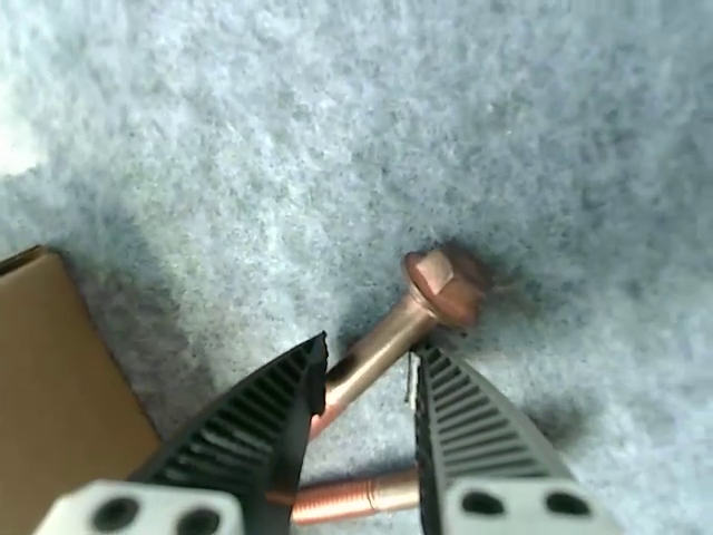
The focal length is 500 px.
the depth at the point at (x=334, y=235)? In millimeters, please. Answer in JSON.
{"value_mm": 128}

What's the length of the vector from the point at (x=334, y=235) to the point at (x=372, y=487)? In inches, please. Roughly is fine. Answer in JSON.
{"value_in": 3}

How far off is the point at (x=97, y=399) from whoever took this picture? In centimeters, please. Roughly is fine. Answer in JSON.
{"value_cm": 15}

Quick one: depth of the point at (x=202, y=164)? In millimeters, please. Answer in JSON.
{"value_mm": 126}

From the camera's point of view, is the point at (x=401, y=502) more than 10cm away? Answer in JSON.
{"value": true}

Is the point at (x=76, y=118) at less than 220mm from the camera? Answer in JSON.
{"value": true}

